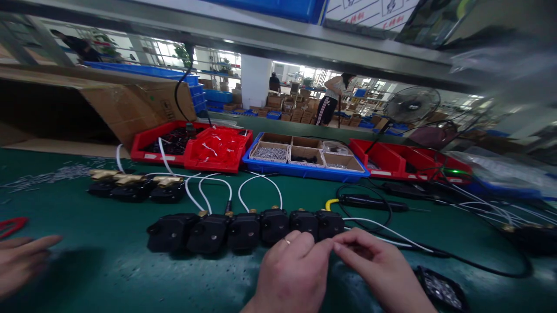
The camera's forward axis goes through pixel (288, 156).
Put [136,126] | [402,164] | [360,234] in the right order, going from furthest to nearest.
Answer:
[402,164] > [136,126] > [360,234]

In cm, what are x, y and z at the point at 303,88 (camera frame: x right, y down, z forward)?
(58.8, -343.9, 520.0)

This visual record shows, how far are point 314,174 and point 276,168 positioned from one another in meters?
0.135

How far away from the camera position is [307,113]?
289.1 centimetres

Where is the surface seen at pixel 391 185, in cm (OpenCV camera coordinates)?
(38.2, 14.3, 50.6)

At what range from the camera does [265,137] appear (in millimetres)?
649

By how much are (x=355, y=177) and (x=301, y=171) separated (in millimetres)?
209

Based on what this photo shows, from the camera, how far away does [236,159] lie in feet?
1.378

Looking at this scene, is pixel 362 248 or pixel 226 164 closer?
pixel 362 248

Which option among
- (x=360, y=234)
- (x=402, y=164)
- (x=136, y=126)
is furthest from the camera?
(x=402, y=164)

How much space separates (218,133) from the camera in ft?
1.579

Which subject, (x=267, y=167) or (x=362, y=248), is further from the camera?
(x=267, y=167)

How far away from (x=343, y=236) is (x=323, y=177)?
272 millimetres

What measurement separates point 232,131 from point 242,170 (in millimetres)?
189

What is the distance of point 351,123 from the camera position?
3.680m

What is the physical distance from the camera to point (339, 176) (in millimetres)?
480

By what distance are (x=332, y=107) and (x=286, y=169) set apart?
256.6cm

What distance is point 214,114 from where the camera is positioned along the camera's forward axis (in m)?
1.003

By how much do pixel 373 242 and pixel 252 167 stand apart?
1.260ft

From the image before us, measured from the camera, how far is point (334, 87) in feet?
6.629

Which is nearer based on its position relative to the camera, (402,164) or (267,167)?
(267,167)

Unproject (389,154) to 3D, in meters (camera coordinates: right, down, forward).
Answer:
(0.444, -0.011, 0.595)

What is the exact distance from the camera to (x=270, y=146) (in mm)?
557
